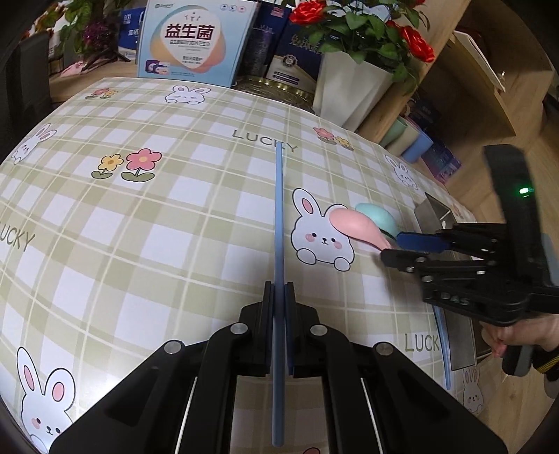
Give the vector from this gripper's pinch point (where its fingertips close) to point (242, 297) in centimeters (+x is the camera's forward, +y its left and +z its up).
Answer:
(2.0, 2.6, -1.3)

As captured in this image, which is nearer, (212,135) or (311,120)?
(212,135)

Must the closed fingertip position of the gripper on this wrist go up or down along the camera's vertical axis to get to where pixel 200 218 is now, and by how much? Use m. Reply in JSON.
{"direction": "up", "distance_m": 0.046}

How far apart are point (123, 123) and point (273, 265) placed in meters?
0.276

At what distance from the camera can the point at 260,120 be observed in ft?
1.017

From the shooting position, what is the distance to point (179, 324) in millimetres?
124

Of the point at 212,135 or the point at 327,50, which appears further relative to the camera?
the point at 327,50

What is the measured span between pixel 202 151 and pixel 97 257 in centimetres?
16.1

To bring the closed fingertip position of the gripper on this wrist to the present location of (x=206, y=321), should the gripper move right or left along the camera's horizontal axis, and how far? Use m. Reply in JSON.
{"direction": "left", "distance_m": 0.049}

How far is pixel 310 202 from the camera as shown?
23.5 centimetres

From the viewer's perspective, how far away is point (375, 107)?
0.424 m

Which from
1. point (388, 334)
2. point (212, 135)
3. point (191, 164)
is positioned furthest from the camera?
point (212, 135)

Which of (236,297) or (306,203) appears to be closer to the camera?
(236,297)

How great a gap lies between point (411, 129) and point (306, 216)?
46.2 centimetres

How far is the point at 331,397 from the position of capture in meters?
0.046

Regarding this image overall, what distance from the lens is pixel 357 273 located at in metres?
0.200

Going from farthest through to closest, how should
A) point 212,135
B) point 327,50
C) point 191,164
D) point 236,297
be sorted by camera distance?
point 327,50 > point 212,135 > point 191,164 > point 236,297

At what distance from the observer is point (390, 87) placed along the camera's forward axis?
0.359m

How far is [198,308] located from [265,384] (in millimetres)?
70

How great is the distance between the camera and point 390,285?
0.206 m

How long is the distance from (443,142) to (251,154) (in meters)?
0.740

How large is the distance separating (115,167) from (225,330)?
209 millimetres

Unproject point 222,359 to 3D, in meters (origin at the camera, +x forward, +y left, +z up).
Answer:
(0.061, 0.018, -0.042)

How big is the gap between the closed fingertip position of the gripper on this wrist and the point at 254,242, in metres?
0.060

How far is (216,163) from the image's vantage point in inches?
8.66

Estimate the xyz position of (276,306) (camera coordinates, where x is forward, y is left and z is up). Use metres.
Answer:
(0.114, 0.001, -0.041)

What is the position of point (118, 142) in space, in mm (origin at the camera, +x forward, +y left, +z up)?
(190, 193, 108)
